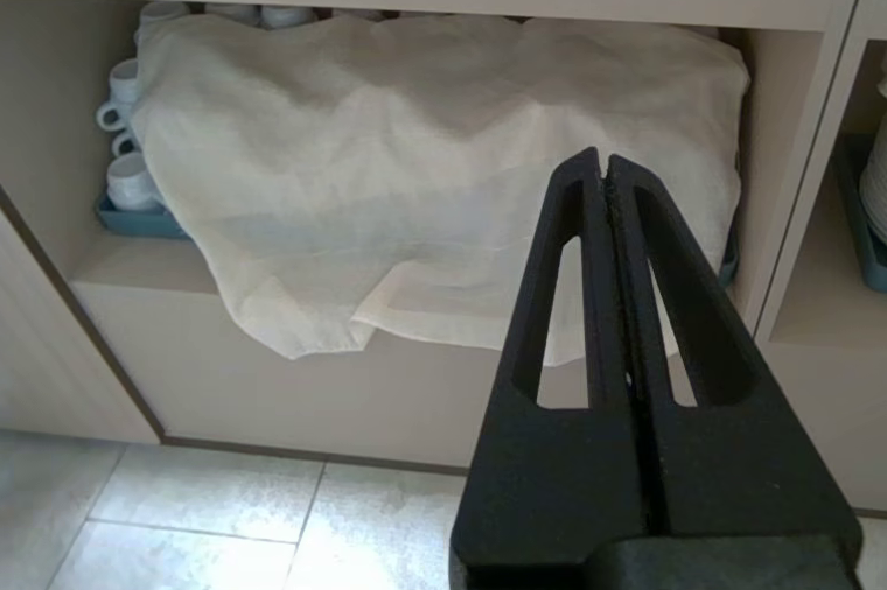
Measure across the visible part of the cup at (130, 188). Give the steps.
Actual size ≈ 7.4 cm
Opposite edges: (116, 157), (141, 212)
Size in the image = sqrt((141 - 116)^2 + (212 - 157)^2) = 60 px
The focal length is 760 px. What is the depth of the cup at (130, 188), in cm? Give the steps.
Depth = focal length * actual size / size in the image = 760 * 7.4 / 60 = 93.7 cm
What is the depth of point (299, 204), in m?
0.893
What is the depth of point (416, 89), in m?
0.838
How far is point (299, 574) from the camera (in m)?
1.054
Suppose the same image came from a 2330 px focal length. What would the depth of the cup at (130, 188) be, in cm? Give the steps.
Depth = focal length * actual size / size in the image = 2330 * 7.4 / 60 = 287.4 cm
